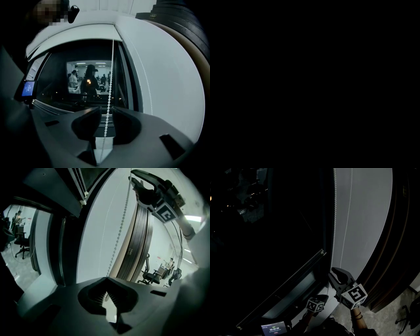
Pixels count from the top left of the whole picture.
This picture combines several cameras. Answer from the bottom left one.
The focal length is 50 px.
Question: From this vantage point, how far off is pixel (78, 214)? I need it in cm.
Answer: About 18.8 centimeters from the camera.

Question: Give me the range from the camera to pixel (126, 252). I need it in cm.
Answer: Roughly 40.7 centimeters from the viewpoint.

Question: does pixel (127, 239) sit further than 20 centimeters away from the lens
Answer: yes

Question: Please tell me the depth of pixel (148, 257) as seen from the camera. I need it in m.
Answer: About 1.408 meters.

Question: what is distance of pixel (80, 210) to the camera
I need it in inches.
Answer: About 7.2 inches.

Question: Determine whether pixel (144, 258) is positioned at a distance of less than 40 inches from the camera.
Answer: yes

